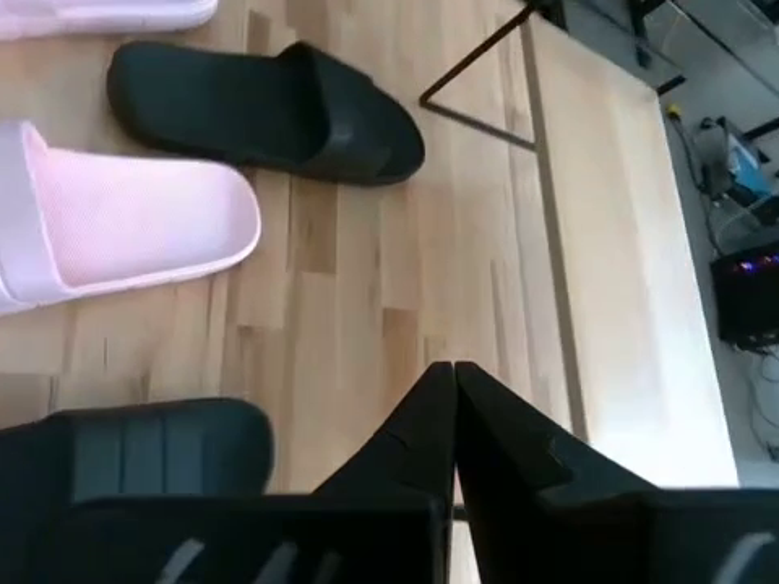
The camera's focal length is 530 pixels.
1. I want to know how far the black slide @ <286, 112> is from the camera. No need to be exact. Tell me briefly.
Its depth is about 41 cm.
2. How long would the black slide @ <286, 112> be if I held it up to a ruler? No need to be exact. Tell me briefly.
Looks like 25 cm.
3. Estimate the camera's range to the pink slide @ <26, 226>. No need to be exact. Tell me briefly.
Its depth is about 26 cm.
